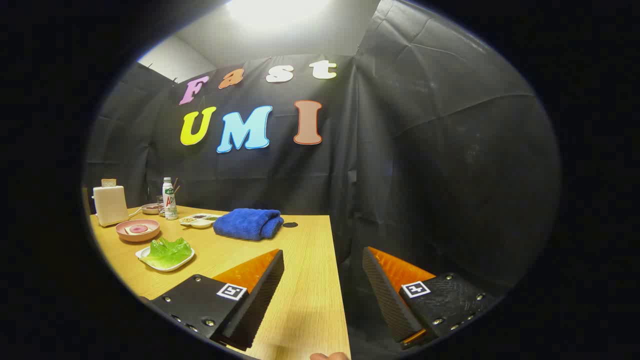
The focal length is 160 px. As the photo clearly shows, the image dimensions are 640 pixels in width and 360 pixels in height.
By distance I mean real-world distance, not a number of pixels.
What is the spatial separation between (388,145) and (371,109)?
205 mm

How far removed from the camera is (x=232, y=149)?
24.59 inches

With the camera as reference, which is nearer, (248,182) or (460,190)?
(460,190)

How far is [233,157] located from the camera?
62.6cm

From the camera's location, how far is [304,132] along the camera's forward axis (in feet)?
2.089

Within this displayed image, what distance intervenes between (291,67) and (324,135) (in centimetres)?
45.7

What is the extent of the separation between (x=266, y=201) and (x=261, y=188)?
0.062 m

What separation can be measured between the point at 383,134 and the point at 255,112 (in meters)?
0.564

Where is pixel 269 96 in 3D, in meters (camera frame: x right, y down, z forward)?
(-0.253, -0.474, 0.619)

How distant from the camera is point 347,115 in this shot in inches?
25.22

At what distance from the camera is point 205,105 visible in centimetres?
61.3

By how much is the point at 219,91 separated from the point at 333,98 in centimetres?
62.1

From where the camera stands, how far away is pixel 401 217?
1.697ft

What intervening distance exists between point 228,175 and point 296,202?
332 millimetres

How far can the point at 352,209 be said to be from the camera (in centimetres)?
65.0

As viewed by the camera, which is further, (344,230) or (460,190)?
(344,230)

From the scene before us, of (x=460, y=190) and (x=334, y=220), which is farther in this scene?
(x=334, y=220)

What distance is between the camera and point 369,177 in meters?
0.604

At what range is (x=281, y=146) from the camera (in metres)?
0.632

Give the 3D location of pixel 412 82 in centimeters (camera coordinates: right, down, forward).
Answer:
(39.2, -52.8, 49.8)

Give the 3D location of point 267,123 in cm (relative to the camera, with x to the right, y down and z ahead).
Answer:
(-24.3, -31.0, 62.5)
